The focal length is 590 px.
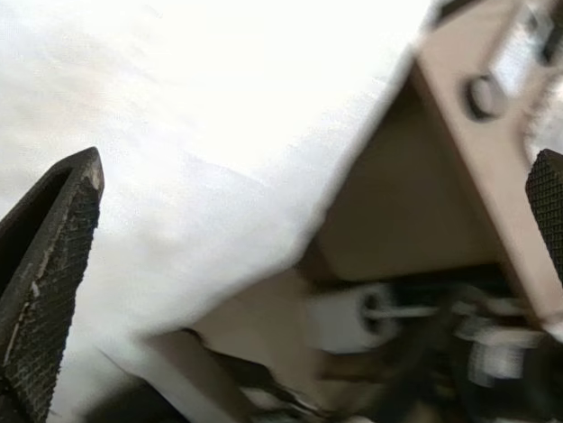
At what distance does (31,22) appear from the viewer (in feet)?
0.959

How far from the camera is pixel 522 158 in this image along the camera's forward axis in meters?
0.741

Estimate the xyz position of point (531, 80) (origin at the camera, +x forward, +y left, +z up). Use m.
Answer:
(0.771, -0.326, 0.172)

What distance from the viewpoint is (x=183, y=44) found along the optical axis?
364 mm

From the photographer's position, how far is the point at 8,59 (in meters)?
0.285

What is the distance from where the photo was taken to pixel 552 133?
0.787 meters

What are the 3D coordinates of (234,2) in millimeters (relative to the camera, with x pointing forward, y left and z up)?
(396, 32, 144)

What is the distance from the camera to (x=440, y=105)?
0.646m

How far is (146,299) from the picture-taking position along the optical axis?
1.276 ft

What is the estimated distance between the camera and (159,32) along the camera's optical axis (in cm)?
35.2

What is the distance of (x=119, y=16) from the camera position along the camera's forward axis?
332mm
